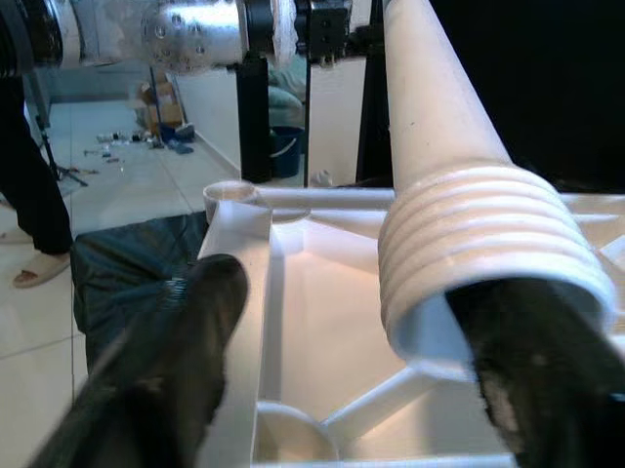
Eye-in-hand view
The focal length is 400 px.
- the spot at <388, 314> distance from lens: 7.7 cm
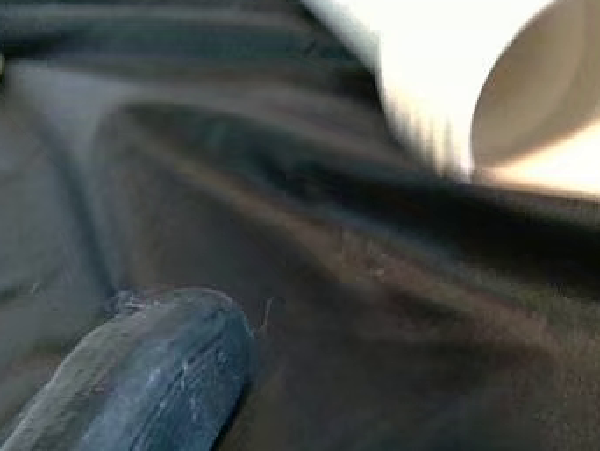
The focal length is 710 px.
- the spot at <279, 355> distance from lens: 11.2 cm
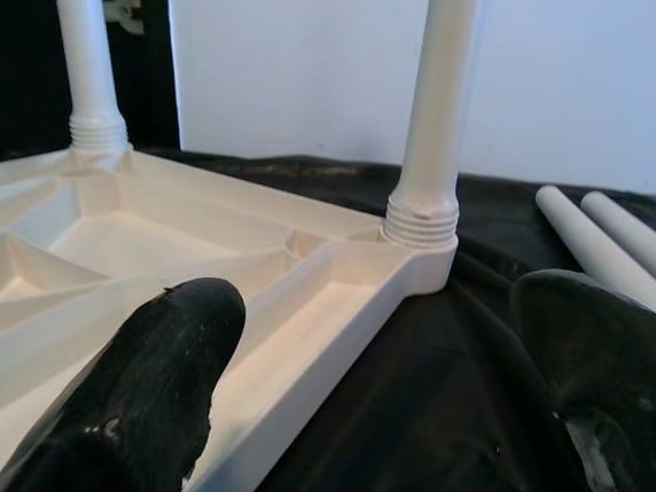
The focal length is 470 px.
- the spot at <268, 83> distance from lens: 56.6 cm
